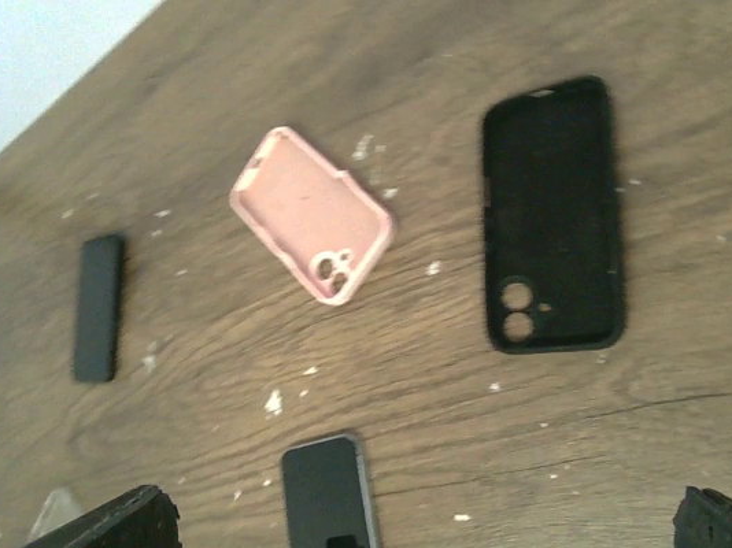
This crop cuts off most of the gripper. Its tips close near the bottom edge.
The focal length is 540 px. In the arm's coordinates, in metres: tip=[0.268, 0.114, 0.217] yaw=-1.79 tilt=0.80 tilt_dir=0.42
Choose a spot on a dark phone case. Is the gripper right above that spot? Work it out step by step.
Dark phone case: pixel (551, 226)
Spot straight below the gripper: (637, 458)
Gap right in the picture ~ -0.036 m
Gap up in the picture ~ 0.125 m
Picture right, in the arm's axes = (cos(yaw), sin(yaw)) = (cos(-1.79), sin(-1.79)) = (-0.217, -0.976)
Picture up, in the arm's axes = (-sin(yaw), cos(yaw)) = (0.976, -0.217)
Move = gap right * picture right + gap up * picture up = -0.036 * (-0.217, -0.976) + 0.125 * (0.976, -0.217) = (0.130, 0.008) m
Target = tip + move = (0.268, 0.114) + (0.130, 0.008) = (0.398, 0.122) m
Distance to move = sqrt(0.130**2 + 0.008**2) = 0.130 m
Lined up (within 0.02 m)? 0.130 >= 0.02, so no
